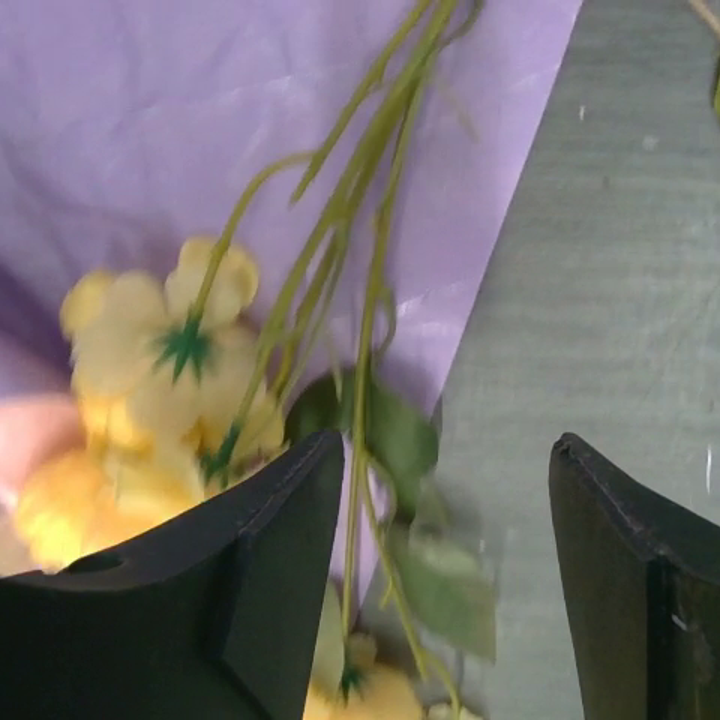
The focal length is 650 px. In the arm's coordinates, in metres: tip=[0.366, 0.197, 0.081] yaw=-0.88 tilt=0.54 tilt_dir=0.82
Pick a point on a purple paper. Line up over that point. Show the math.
Purple paper: pixel (57, 128)
Spot straight below the gripper: (458, 358)
Gap right in the image: about -0.119 m
Gap up in the image: about 0.070 m
Image right, in the arm's axes = (cos(yaw), sin(yaw)) = (cos(-0.88), sin(-0.88)) = (0.637, -0.771)
Image up, in the arm's axes = (-sin(yaw), cos(yaw)) = (0.771, 0.637)
Move = gap right * image right + gap up * image up = -0.119 * (0.637, -0.771) + 0.070 * (0.771, 0.637) = (-0.022, 0.136) m
New position = tip + move = (0.366, 0.197) + (-0.022, 0.136) = (0.344, 0.333) m
Length of the move = sqrt((-0.022)^2 + 0.136^2) = 0.138 m
Lined up to begin with (within 0.02 m)? 0.138 >= 0.02, so no
